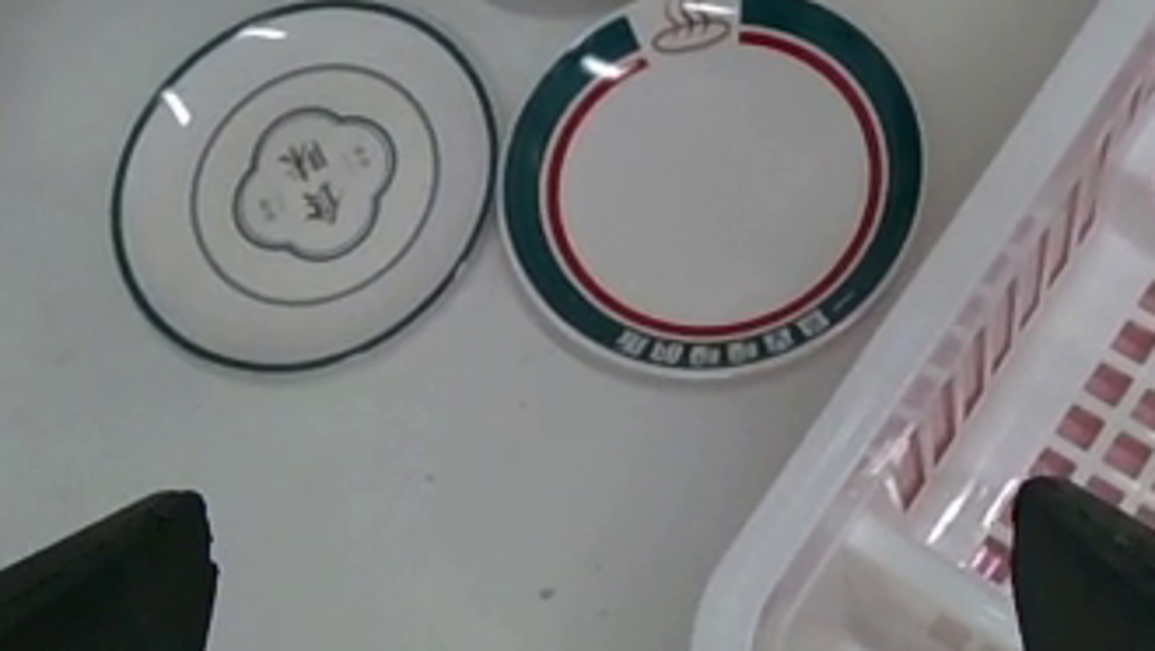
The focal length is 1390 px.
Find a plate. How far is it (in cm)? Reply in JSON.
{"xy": [715, 159], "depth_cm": 59.0}
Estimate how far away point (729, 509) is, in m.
0.545
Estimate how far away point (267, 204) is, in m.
0.621
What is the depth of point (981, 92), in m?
0.584
